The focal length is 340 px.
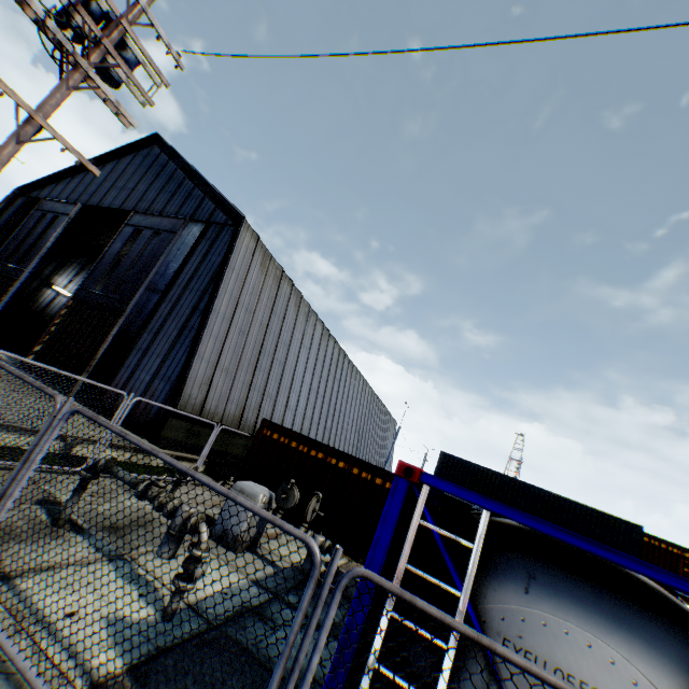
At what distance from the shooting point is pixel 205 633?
4.72 metres

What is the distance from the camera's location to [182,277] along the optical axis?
17.2 m

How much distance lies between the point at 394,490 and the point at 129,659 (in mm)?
3619

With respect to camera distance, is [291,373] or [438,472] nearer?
[291,373]

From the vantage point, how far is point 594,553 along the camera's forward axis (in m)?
2.50

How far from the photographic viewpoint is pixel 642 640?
2357mm

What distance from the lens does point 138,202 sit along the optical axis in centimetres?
2120

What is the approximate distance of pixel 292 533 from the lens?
2.81 metres

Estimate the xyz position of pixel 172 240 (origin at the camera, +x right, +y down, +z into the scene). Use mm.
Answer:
(-9096, -5504, 18250)

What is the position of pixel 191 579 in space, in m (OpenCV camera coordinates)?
(-2.16, 3.30, 4.84)

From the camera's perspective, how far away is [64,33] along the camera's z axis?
604 centimetres

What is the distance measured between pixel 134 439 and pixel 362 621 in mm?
2820

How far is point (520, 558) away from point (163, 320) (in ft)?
55.9

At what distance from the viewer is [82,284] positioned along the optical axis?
19078 mm

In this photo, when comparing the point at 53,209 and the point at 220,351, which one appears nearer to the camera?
the point at 220,351

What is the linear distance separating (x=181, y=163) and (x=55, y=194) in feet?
36.8

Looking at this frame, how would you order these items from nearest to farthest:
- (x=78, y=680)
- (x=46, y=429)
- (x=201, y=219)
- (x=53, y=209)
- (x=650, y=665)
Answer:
(x=650, y=665) < (x=78, y=680) < (x=46, y=429) < (x=201, y=219) < (x=53, y=209)

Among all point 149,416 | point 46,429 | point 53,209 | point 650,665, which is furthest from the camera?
point 53,209

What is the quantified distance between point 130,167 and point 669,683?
3037 centimetres

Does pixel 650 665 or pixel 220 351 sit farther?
pixel 220 351

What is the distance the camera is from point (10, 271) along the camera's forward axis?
21984 millimetres

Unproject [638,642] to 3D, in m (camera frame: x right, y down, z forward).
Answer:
(2.01, 2.03, 2.35)

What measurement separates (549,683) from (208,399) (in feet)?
49.4
